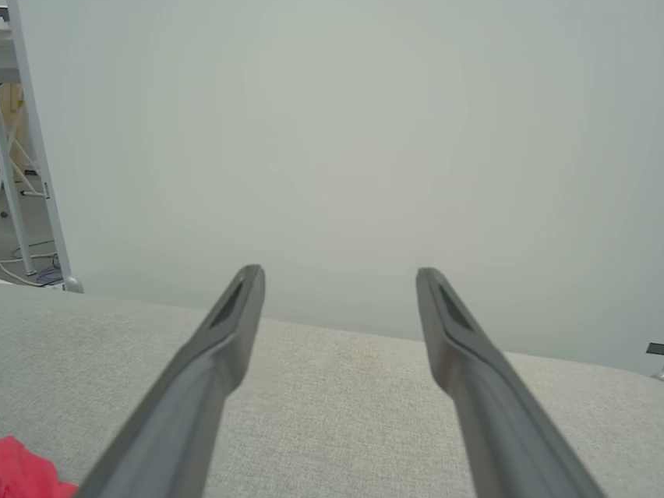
Can you tell if the point at (102, 79) is more than 36 cm away from the camera?
a) No b) Yes
b

Find the depth of the point at (39, 103).
a) 23 cm b) 41 cm c) 72 cm
c

Distance from camera to the point at (500, 106): does it exceed 100 cm?
a) Yes b) No
b

Estimate the distance that separates the point at (364, 441) and the point at (415, 444).
a) 8 cm b) 17 cm c) 4 cm d) 2 cm
c

Camera distance of the point at (364, 441)?
a) 48 cm b) 32 cm c) 72 cm
b

Tell me the distance from the viewpoint to the point at (415, 444).
a) 32 cm b) 51 cm
a

What is the depth value of the point at (443, 102)?
a) 40 cm b) 56 cm
b

At what distance from the camera does the point at (348, 33) appear?
a) 55 cm b) 34 cm
a

